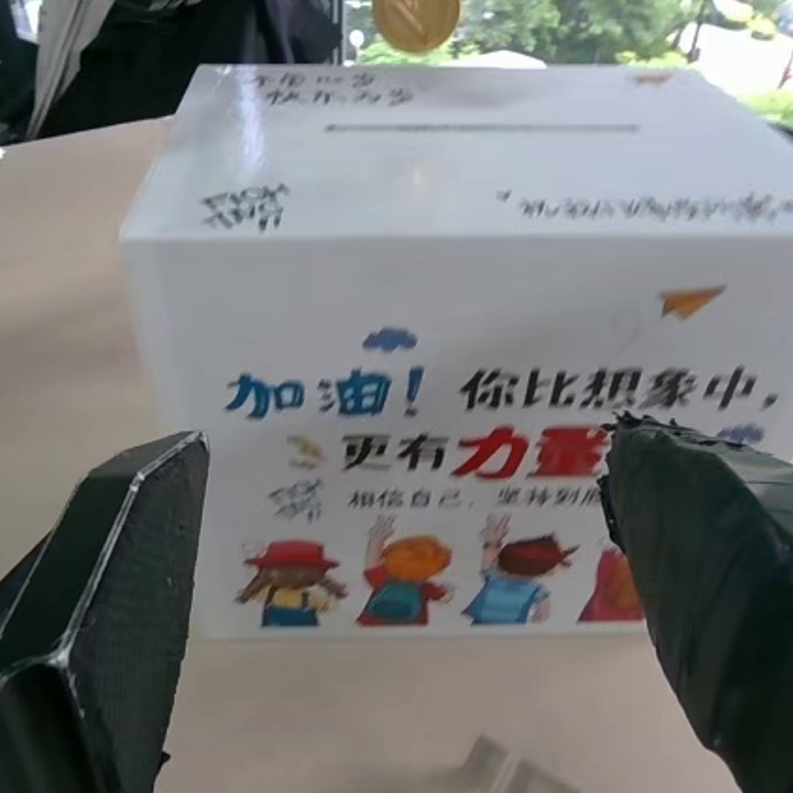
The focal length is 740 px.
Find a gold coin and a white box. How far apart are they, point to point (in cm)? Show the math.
Gold coin: pixel (417, 8), depth ≈ 22.3 cm
White box: pixel (508, 299), depth ≈ 16.1 cm
Offset in the image plane ≈ 9.8 cm
Depth offset = 22.3 - 16.1 = 6.2 cm
Straight-line distance = √(offset in the image plane² + depth offset²) = √(9.8² + 6.2²) = 11.6 cm
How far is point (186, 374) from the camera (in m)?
0.179
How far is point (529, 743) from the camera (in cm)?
21.6
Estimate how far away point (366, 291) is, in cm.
16.4
